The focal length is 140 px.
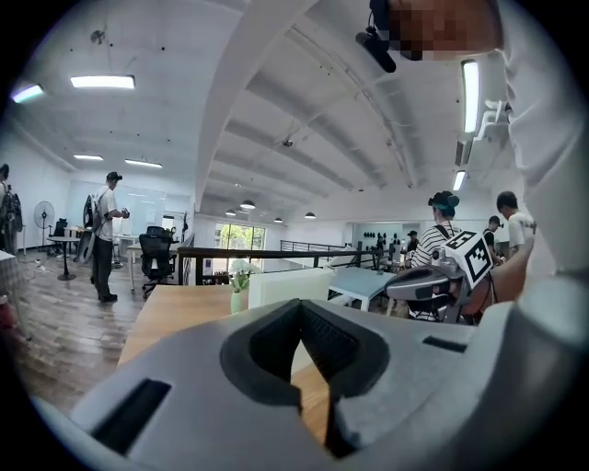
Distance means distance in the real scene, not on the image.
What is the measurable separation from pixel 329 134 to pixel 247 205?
3121 mm

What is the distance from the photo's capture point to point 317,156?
12.683 feet

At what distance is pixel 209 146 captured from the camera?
4.336 ft

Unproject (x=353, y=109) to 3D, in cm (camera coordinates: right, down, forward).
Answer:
(107.8, -227.4, 196.9)

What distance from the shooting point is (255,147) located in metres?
3.54

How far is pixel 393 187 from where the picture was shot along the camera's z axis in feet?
15.68

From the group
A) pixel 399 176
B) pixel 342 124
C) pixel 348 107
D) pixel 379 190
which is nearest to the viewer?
pixel 348 107

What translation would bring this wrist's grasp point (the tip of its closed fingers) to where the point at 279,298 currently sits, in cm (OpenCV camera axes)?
(-4.4, 9.2, 17.6)

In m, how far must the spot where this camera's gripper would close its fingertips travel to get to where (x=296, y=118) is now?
2.98

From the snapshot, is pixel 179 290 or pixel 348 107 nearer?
pixel 179 290

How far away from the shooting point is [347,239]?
19.489ft

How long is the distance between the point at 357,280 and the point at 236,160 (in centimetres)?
471.8

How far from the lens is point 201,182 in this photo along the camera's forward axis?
2.43 metres

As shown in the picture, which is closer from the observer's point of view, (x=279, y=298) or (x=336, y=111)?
(x=279, y=298)

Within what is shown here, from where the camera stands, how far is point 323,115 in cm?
222.9

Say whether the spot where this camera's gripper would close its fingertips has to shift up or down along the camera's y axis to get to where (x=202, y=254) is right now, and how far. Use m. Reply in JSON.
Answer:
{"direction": "down", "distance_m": 0.123}

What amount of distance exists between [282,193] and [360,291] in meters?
5.56

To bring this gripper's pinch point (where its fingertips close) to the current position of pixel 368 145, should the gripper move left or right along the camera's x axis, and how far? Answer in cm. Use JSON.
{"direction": "right", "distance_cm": 181.3}

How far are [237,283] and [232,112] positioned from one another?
3.36 metres

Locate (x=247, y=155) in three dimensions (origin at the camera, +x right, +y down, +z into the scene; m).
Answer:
(-1.532, -2.417, 3.942)

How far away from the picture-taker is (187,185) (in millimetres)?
4285

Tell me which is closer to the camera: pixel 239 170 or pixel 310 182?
pixel 239 170

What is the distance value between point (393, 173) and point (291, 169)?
3.57 m

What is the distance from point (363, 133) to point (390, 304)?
338.4 cm

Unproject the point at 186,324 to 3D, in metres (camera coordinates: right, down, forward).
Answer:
(-0.473, 0.400, 0.444)

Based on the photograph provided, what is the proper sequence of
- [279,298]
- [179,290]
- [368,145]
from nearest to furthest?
[279,298]
[179,290]
[368,145]

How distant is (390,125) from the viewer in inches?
72.65
